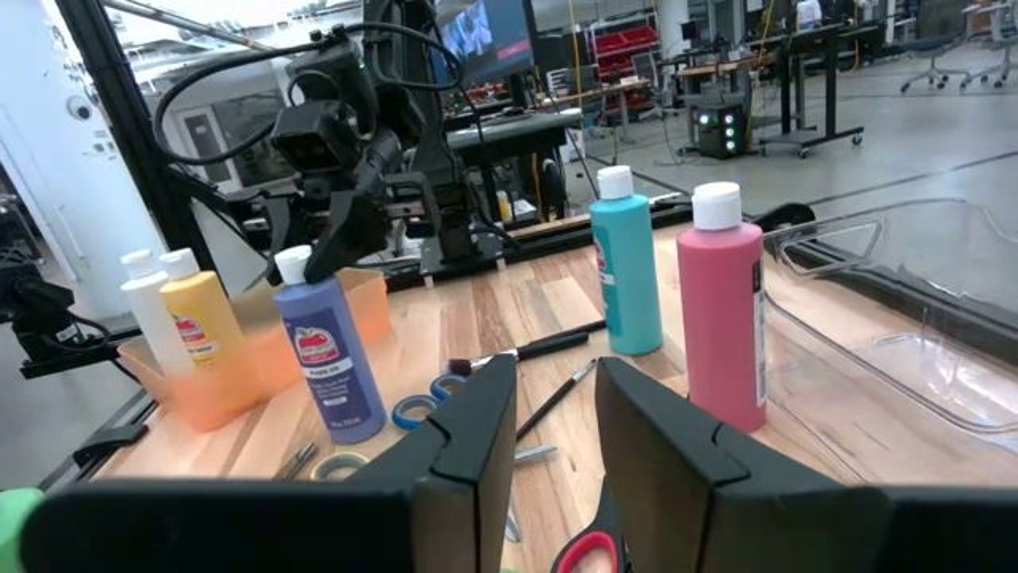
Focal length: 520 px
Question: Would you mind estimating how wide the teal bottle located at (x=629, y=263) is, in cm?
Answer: 4.8cm

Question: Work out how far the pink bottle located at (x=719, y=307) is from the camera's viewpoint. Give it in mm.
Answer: 309mm

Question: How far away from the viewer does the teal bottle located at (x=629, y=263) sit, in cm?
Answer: 42.6cm

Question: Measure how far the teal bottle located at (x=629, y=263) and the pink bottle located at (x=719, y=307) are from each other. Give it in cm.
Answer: 12.4cm

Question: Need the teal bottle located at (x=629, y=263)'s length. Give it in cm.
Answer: 16.3cm

